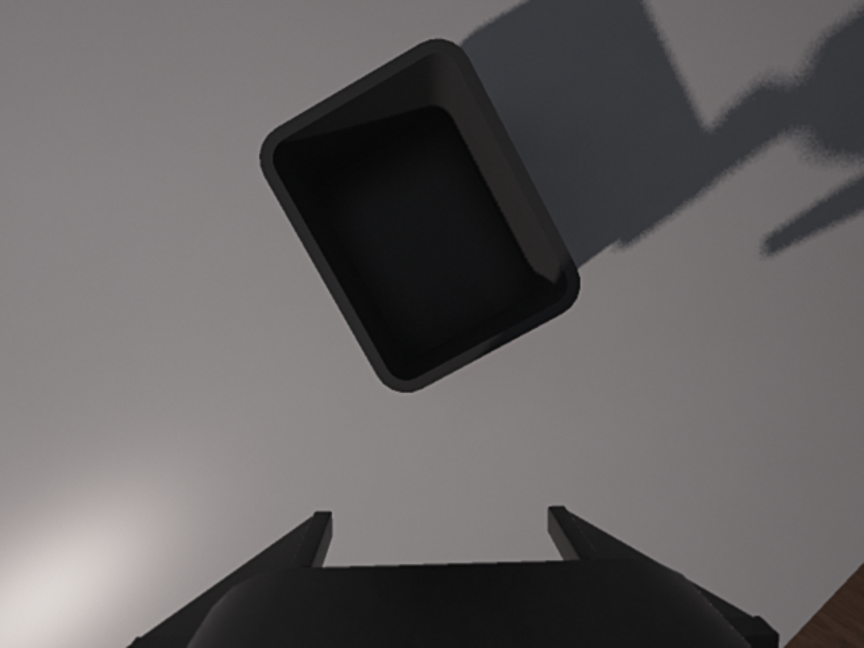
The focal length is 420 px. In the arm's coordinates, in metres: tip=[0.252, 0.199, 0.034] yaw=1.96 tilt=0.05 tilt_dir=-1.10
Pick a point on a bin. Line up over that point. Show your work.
Bin: at (420, 216)
Spot straight below the gripper: (439, 423)
Gap right in the picture ~ -0.011 m
Gap up in the picture ~ 0.120 m
Picture right, in the arm's axes = (cos(yaw), sin(yaw)) = (cos(1.96), sin(1.96)) = (-0.379, 0.925)
Picture up, in the arm's axes = (-sin(yaw), cos(yaw)) = (-0.925, -0.379)
Move = gap right * picture right + gap up * picture up = -0.011 * (-0.379, 0.925) + 0.120 * (-0.925, -0.379) = (-0.107, -0.056) m
Target = tip + move = (0.252, 0.199) + (-0.107, -0.056) = (0.145, 0.143) m
Distance to move = sqrt((-0.107)**2 + (-0.056)**2) = 0.121 m
Lined up before the move (within 0.02 m)? 0.121 >= 0.02, so no
